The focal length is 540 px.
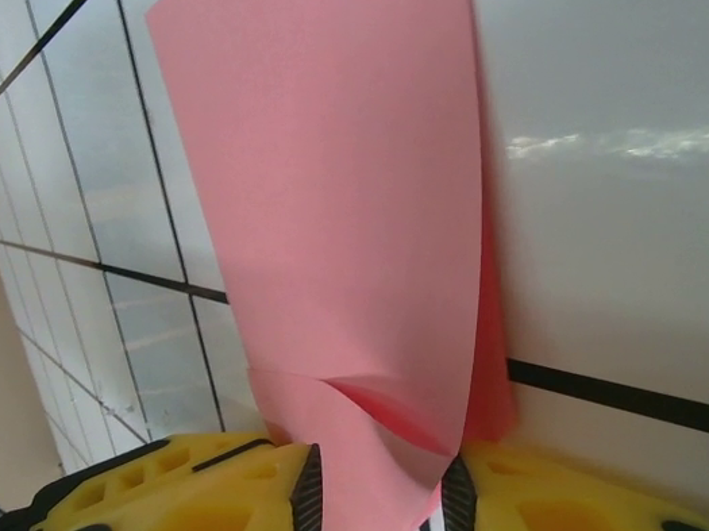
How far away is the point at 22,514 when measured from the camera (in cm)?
15.3

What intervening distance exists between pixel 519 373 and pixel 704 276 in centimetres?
3.3

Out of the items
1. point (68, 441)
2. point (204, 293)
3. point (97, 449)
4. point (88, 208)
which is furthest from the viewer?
point (68, 441)

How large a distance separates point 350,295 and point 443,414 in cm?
3.1

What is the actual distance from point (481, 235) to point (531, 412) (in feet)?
0.098

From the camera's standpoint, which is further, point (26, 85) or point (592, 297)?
point (26, 85)

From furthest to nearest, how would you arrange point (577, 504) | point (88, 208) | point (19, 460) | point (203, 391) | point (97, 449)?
point (19, 460) > point (97, 449) > point (88, 208) > point (203, 391) > point (577, 504)

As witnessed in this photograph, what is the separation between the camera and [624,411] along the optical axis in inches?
2.87

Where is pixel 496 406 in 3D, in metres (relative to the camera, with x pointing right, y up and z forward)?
(0.024, -0.024, 0.090)

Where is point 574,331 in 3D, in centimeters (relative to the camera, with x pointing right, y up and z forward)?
(3.2, -1.0, 7.6)

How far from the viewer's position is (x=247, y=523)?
0.066 metres

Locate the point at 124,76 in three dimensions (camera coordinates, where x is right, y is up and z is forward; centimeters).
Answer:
(-7.3, 6.1, 17.3)

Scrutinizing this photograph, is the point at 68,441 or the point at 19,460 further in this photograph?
the point at 19,460

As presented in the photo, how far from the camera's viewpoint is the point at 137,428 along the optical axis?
0.969 ft

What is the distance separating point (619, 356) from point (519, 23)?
0.153 ft

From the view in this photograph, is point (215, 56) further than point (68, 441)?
No

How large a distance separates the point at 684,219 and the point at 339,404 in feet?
0.282

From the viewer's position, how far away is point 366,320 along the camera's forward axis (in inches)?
4.33

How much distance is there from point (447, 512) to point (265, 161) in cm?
8.3

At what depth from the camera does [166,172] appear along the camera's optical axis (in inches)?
6.64

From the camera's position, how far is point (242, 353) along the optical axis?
16.4 centimetres

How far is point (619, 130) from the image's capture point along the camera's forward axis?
2.51 inches

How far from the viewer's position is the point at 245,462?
8.2cm
